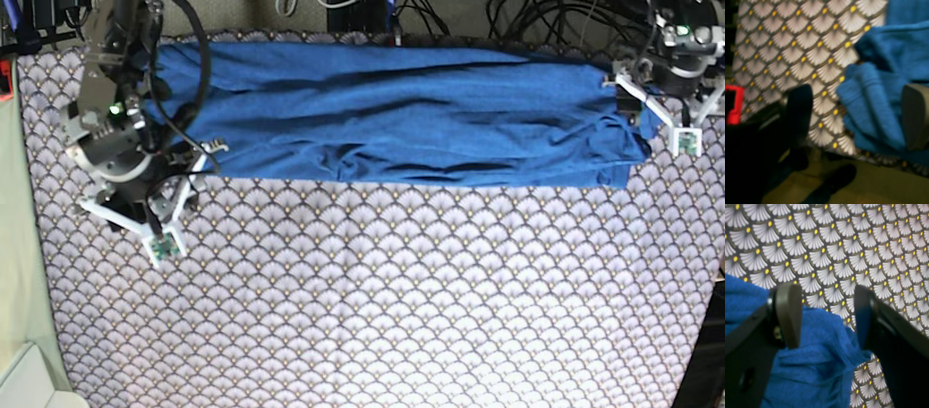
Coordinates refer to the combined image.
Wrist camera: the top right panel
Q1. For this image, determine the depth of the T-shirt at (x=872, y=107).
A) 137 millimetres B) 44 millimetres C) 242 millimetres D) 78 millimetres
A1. A)

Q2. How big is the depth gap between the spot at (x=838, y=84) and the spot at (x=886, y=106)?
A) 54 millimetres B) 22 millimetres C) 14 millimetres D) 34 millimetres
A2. A)

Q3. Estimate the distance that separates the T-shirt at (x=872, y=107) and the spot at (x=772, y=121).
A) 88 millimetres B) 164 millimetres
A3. A)

